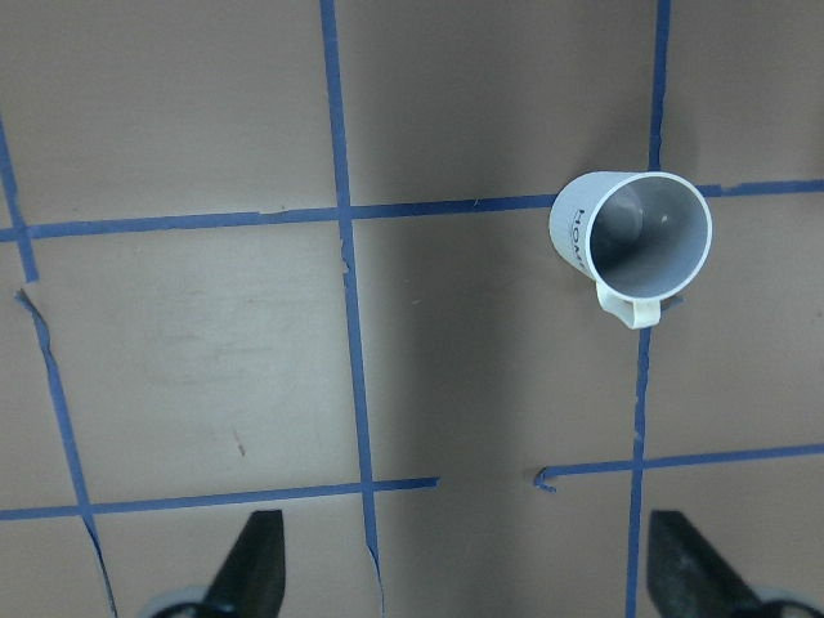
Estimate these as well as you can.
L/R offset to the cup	15.5 centimetres right
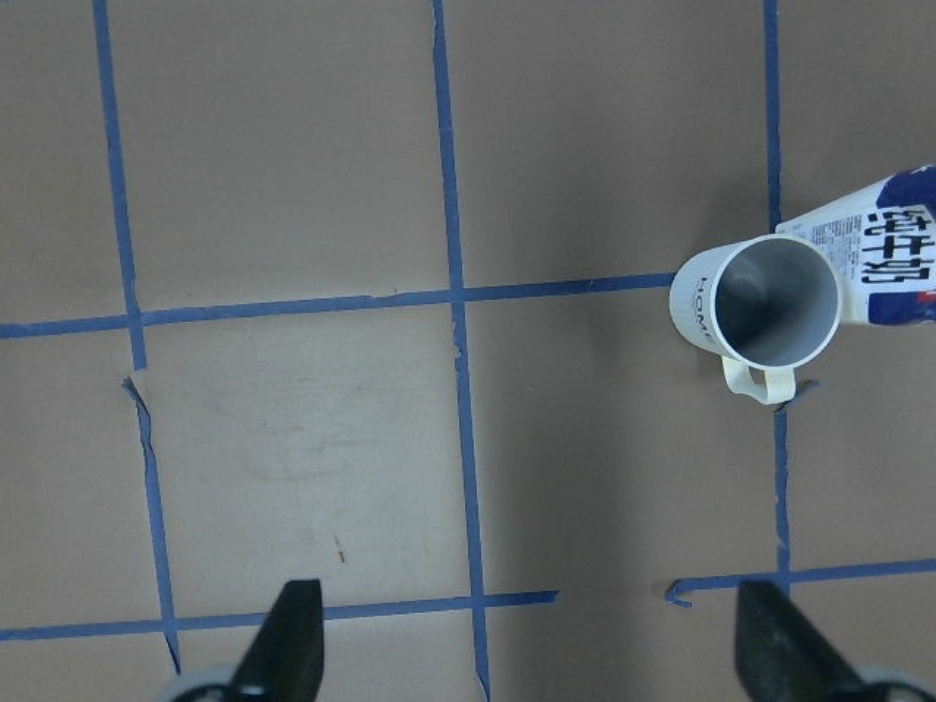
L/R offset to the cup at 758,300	19.6 centimetres right
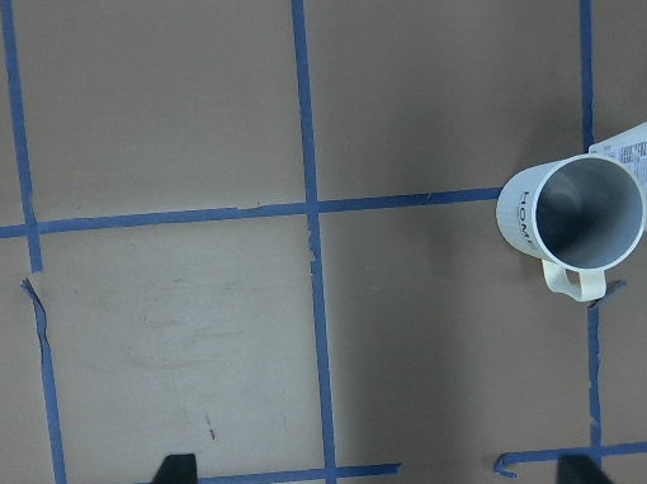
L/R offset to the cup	19.4 centimetres right
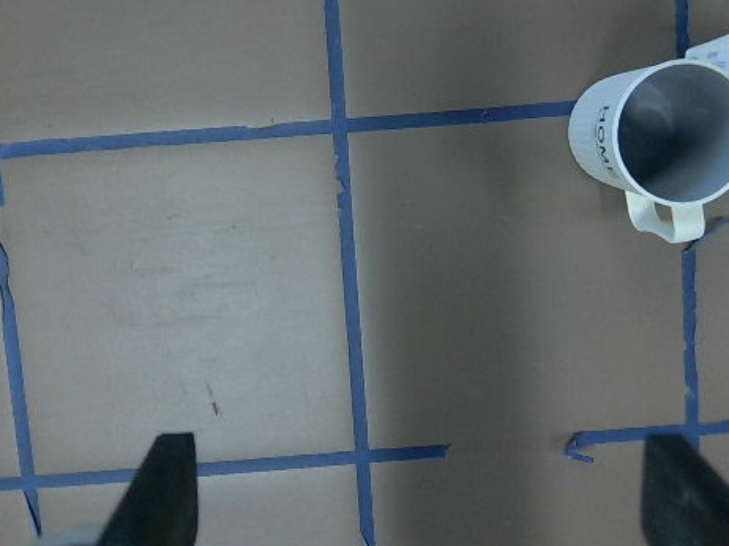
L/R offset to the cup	19.4 centimetres right
